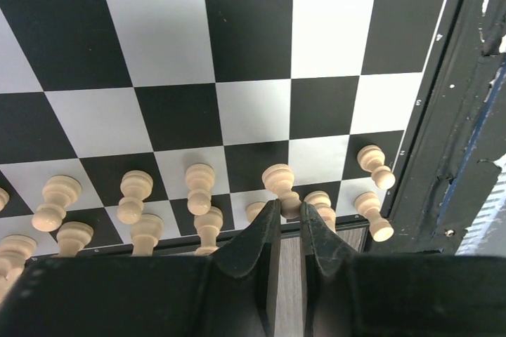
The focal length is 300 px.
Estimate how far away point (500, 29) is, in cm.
17.5
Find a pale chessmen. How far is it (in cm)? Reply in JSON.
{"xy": [60, 192], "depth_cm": 15.1}
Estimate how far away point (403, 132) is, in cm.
18.3
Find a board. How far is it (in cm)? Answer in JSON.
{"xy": [150, 86], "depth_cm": 13.5}
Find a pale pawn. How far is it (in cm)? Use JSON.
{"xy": [137, 180], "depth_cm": 15.8}
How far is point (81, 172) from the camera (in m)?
0.156
